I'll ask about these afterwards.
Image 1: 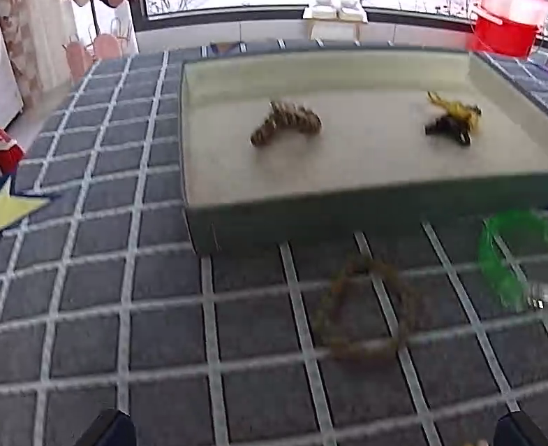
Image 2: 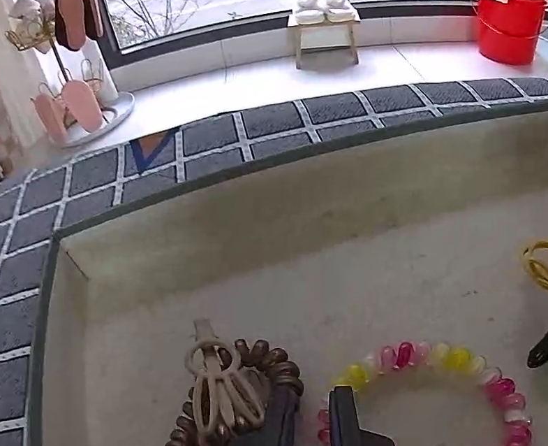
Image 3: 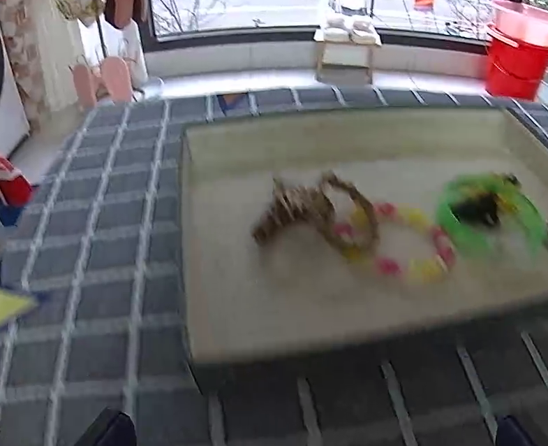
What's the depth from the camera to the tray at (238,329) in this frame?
19.4 cm
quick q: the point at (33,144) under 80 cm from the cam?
no
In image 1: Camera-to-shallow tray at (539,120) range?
31.1 cm
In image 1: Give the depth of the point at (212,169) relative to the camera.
28.3 cm
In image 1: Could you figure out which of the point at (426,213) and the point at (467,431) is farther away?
the point at (426,213)
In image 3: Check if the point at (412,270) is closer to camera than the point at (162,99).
yes
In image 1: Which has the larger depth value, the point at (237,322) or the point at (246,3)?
the point at (246,3)
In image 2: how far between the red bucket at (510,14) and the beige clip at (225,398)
182.3 cm
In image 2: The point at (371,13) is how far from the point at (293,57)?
39.0 cm
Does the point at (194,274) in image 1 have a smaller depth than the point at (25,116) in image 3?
yes
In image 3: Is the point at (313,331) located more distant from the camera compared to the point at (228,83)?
no
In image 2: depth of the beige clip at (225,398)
11.9 cm
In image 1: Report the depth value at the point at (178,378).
17.8 cm
